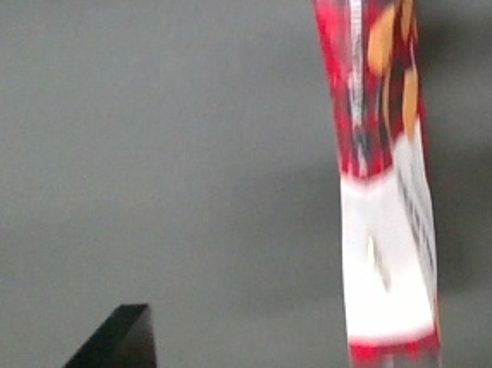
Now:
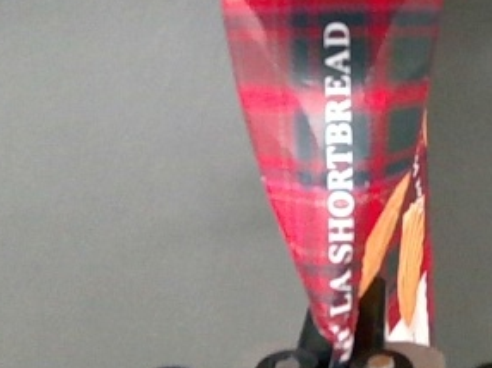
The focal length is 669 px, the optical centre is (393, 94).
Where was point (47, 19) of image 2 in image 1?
[114, 4]
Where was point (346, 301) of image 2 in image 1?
moved
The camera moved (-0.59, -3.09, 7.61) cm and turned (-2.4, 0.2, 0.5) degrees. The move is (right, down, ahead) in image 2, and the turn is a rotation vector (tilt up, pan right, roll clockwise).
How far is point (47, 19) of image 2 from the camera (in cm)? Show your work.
Match in image 1: (114, 4)
Lens distortion: small
With the camera's turn undone = (114, 4) rotated by (2.4, -0.2, -0.5) degrees = (109, -22)
Parallax in x = 109 − 47 = 62 px
Pixels from centre = 109 − 393 = -284 px
Depth = (focal length × move right − pixels from centre × move ahead) / parallax = (669 × (-0.59) − (-284) × 7.61) / 62 = (-394.71 − (-2161.24)) / 62 = 1766.53 / 62 = 28.5 cm
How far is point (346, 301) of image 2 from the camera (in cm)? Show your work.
Match in image 1: it moved, so can't triangulate
Estimated depth ≈ 12.2 cm
